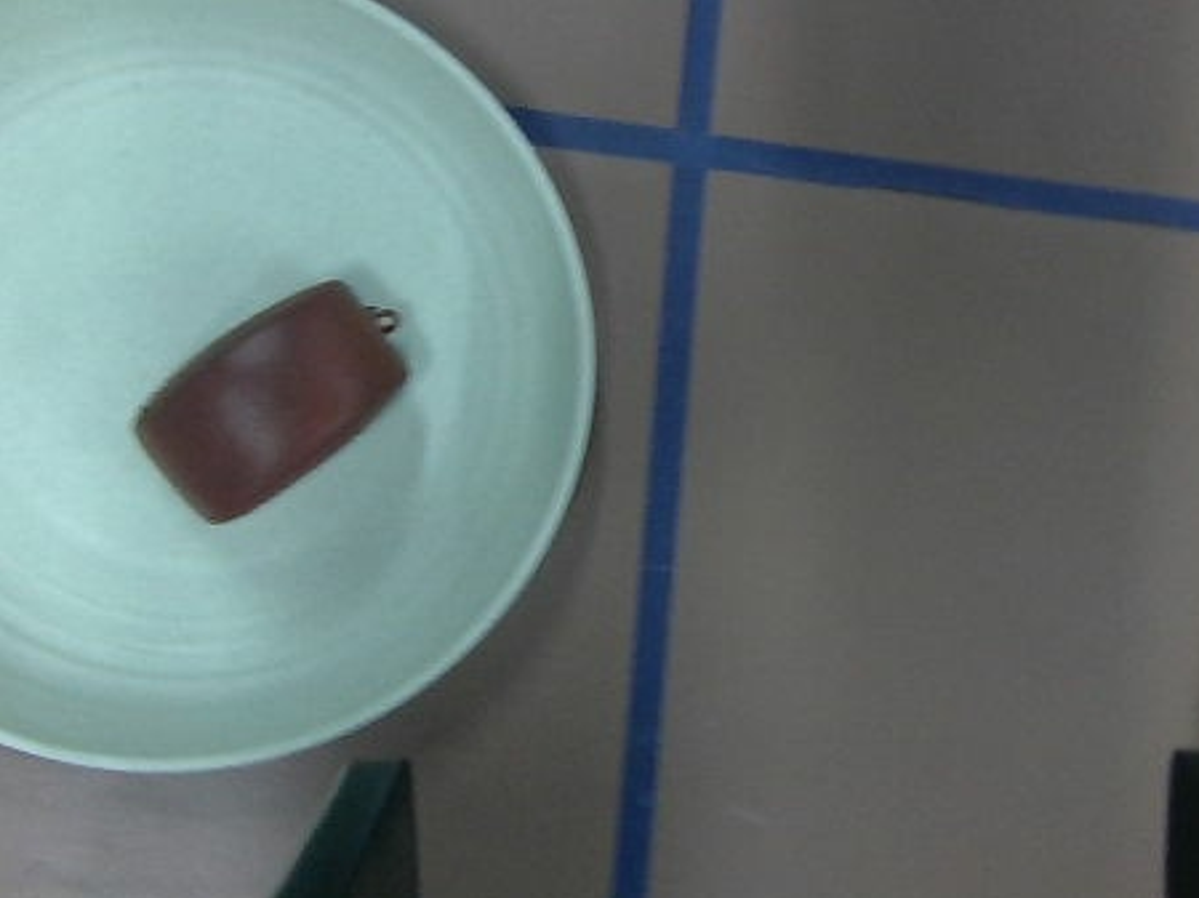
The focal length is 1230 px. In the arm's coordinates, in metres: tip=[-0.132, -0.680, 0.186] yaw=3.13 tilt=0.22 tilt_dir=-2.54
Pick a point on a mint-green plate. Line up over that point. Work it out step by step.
Mint-green plate: at (107, 150)
Spot straight below the gripper: (614, 563)
Offset right in the image ≈ -0.129 m
Offset up in the image ≈ 0.111 m
Image right, in the arm's axes = (cos(yaw), sin(yaw)) = (cos(3.13), sin(3.13)) = (-1.000, 0.012)
Image up, in the arm's axes = (-sin(yaw), cos(yaw)) = (-0.012, -1.000)
Move = offset right × image right + offset up × image up = -0.129 × (-1.000, 0.012) + 0.111 × (-0.012, -1.000) = (0.128, -0.113) m
Goal = tip + move = (-0.132, -0.680) + (0.128, -0.113) = (-0.004, -0.793) m
Distance to move = √(0.128² + (-0.113)²) = 0.171 m
Lined up already (within 0.02 m)? 0.171 ≥ 0.02, so no
